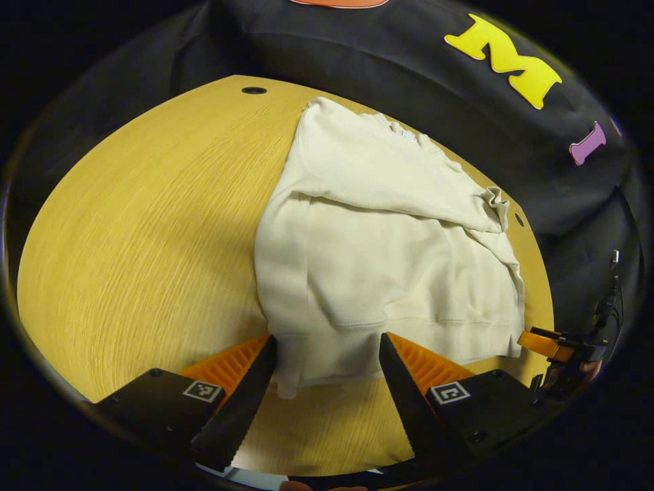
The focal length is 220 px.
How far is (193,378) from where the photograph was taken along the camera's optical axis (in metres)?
0.07

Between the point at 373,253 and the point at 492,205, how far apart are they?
10.41 inches

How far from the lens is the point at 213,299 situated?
0.13 meters

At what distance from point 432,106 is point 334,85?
24.8cm

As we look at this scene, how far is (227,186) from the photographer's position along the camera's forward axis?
17.8 centimetres

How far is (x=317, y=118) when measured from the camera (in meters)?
0.27

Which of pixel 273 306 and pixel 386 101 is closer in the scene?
pixel 273 306

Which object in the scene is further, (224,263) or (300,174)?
(300,174)

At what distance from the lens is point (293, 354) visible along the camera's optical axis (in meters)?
0.12

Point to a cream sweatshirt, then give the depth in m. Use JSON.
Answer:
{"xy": [377, 259], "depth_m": 0.174}

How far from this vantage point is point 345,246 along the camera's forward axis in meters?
0.17

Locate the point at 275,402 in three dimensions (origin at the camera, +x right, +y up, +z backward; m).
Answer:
(-0.036, -0.118, -0.106)

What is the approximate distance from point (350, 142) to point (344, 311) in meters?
0.23

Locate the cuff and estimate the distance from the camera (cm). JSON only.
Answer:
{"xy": [496, 201], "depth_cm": 26.8}

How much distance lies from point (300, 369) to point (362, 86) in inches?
23.39

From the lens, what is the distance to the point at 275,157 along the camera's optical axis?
0.22 meters

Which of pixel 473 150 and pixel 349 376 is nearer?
pixel 349 376

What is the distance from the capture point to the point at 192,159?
0.592 feet

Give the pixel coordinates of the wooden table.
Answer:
(139, 239)

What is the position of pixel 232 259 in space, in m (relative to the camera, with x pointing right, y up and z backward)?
(-0.069, -0.011, -0.148)
